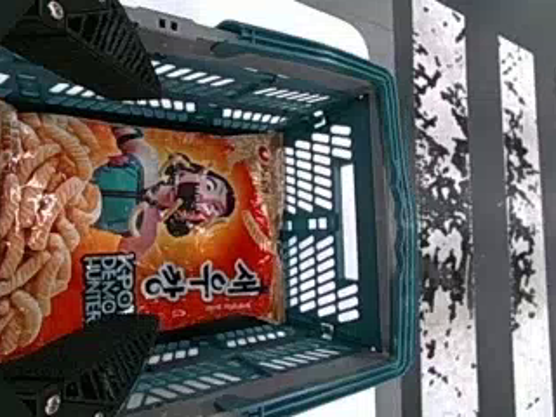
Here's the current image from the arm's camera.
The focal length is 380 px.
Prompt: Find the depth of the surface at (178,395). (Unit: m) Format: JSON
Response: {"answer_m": 0.201}

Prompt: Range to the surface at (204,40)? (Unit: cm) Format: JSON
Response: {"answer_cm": 19.3}

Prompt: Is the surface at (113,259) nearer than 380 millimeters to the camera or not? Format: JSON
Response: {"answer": true}

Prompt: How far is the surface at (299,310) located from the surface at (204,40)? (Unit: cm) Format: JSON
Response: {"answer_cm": 23.5}

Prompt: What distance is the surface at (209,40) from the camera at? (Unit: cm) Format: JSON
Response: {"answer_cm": 19.4}

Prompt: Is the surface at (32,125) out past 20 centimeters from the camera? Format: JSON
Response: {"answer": true}

